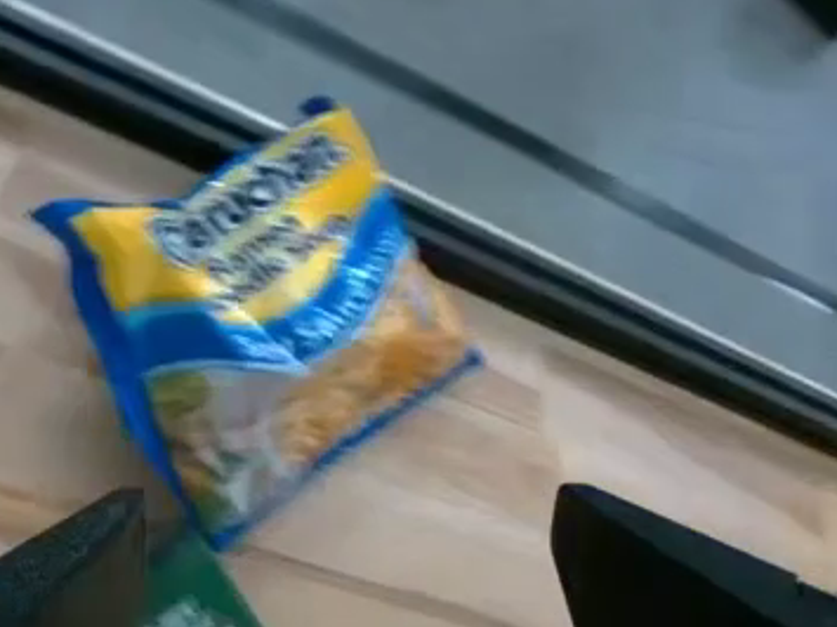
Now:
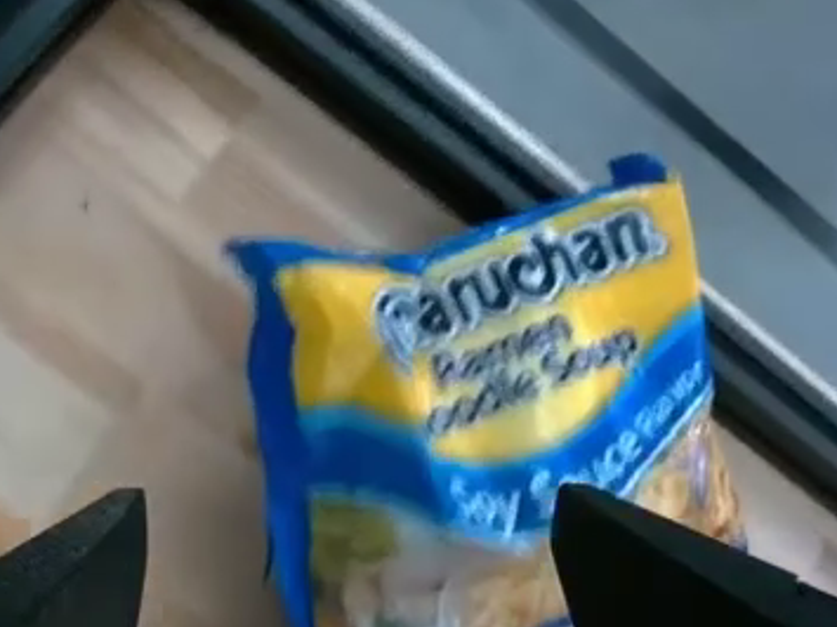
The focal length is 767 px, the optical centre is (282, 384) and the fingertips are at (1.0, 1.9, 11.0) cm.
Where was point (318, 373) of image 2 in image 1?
[122, 285]
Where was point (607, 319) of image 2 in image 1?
[322, 211]
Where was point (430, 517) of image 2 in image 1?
[231, 369]
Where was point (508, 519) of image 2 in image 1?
[288, 357]
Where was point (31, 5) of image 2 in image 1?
out of view
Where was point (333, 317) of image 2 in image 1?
[122, 242]
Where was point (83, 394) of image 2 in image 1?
out of view
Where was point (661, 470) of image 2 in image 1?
[391, 303]
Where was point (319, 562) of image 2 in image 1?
[163, 423]
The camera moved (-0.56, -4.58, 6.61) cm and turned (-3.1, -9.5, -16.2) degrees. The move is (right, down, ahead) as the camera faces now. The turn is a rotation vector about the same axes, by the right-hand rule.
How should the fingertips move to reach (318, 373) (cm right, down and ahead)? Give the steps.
In image 1: (122, 285)
Lens distortion: small
Corrected for the turn = (122, 285) rotated by (3.1, 9.5, 16.2) degrees = (288, 222)
Shift in y = 222 − 373 = -151 px
Pixels from centre = 222 − 384 = -162 px
Depth = (focal length × move down − pixels from centre × move ahead) / shift = (767 × (-4.58) − (-162) × 6.61) / (-151) = (-3512.86 − (-1070.82)) / (-151) = -2442.04 / (-151) = 16.2 cm
Right of the camera = (x − centre x) × depth / focal length = (318 − 282) × 16.2 / 767 = 0.8 cm
Down from the camera = (y − centre y) × depth / focal length = (373 − 384) × 16.2 / 767 = -0.2 cm
From the fingertips = (right, down, depth) − fingertips = (0.8, -0.2, 16.2) − (1.0, 1.9, 11.0) = (-0.2, -2.1, 5.2) cm
If I closed now, would that point be between the fingertips? no
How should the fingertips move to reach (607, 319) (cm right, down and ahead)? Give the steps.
In image 1: (322, 211)
Lens distortion: small
Corrected for the turn = (322, 211) rotated by (3.1, 9.5, 16.2) degrees = (507, 199)
Shift in y = 199 − 319 = -120 px
Pixels from centre = 199 − 384 = -185 px
Depth = (focal length × move down − pixels from centre × move ahead) / shift = (767 × (-4.58) − (-185) × 6.61) / (-120) = (-3512.86 − (-1222.85)) / (-120) = -2290.01 / (-120) = 19.1 cm
Right of the camera = (x − centre x) × depth / focal length = (607 − 282) × 19.1 / 767 = 8.1 cm
Down from the camera = (y − centre y) × depth / focal length = (319 − 384) × 19.1 / 767 = -1.6 cm
From the fingertips = (right, down, depth) − fingertips = (8.1, -1.6, 19.1) − (1.0, 1.9, 11.0) = (7.1, -3.5, 8.1) cm
If I closed now, would that point be between the fingertips? no
